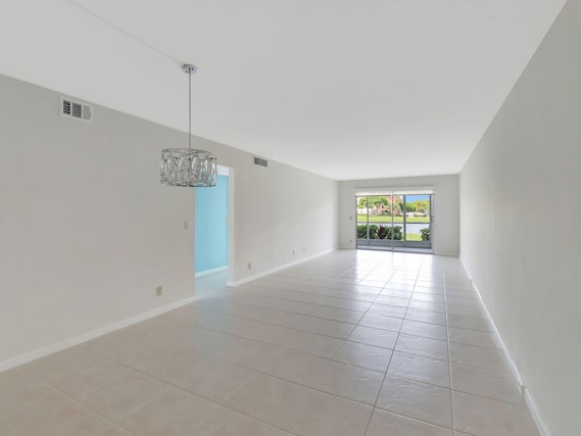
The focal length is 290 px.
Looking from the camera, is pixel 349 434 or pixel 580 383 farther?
pixel 349 434

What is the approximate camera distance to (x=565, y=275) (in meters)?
1.50

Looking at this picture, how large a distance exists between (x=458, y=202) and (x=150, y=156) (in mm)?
8260

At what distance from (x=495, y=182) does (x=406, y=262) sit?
15.3 ft

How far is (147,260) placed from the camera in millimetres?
3525

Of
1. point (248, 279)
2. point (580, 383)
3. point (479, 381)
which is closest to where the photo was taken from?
point (580, 383)

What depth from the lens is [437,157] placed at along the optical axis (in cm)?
605

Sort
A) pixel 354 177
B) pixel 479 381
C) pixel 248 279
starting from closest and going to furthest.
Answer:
1. pixel 479 381
2. pixel 248 279
3. pixel 354 177

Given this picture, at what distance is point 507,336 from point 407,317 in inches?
43.6

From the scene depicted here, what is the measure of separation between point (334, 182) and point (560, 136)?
8.38 meters

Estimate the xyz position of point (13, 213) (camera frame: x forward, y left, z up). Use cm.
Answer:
(238, 237, 3)

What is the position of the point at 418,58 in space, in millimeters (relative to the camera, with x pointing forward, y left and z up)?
(2160, -946, 1184)

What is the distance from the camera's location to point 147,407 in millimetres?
1908

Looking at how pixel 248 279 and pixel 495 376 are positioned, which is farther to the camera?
pixel 248 279

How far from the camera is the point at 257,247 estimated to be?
570 centimetres

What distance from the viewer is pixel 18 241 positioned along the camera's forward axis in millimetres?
2408

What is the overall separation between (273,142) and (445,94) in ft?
8.38

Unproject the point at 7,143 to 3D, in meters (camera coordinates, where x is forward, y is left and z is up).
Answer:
(2.34, 2.39, 0.63)

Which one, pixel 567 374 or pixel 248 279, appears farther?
pixel 248 279

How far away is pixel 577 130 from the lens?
4.54 feet

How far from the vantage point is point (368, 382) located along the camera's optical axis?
7.34 ft

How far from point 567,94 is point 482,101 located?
66.3 inches

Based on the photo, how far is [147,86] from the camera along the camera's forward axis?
8.50 ft
